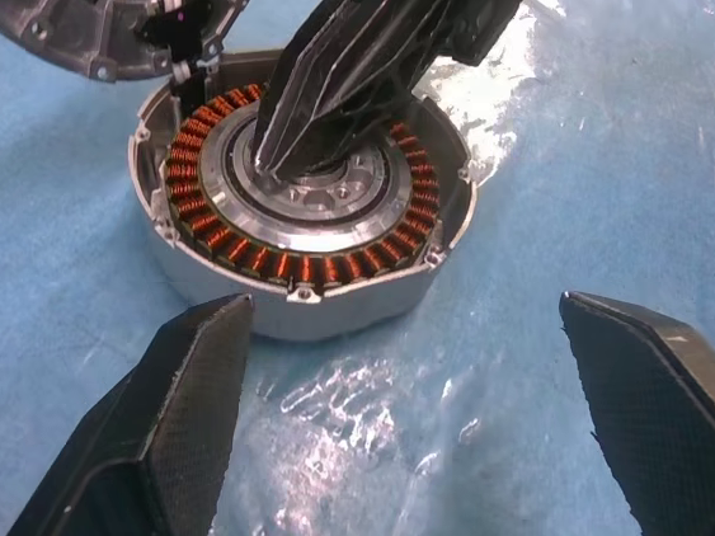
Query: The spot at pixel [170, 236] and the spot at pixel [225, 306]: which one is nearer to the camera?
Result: The spot at pixel [225, 306]
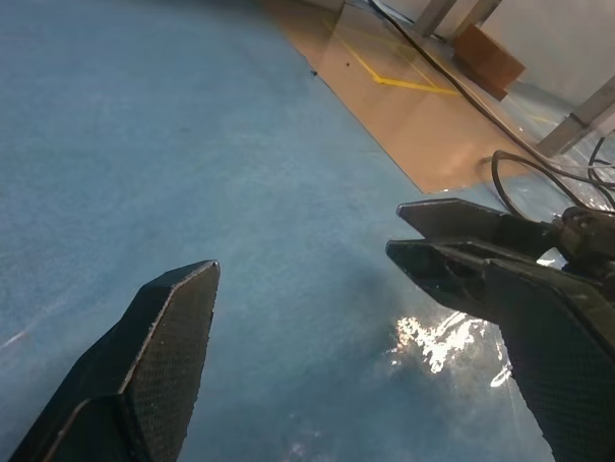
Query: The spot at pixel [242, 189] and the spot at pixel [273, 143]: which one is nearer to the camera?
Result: The spot at pixel [242, 189]
